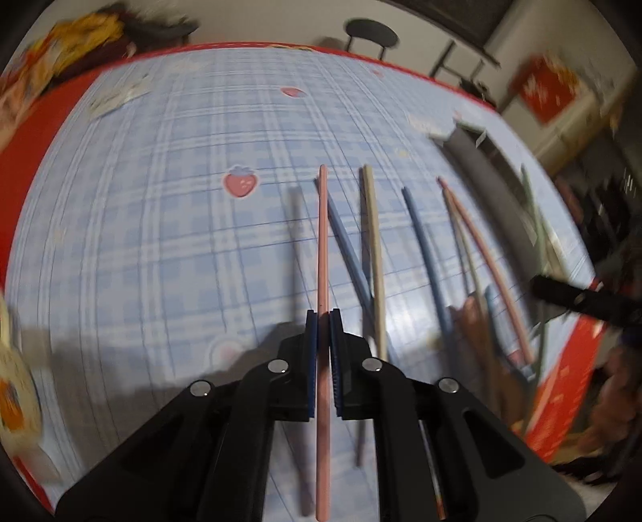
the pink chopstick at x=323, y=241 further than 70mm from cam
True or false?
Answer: True
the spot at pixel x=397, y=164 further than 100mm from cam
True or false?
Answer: True
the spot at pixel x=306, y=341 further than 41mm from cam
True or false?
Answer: True
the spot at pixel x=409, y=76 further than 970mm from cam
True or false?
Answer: False
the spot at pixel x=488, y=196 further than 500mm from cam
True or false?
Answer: False
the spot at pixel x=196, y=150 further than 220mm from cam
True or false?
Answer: False
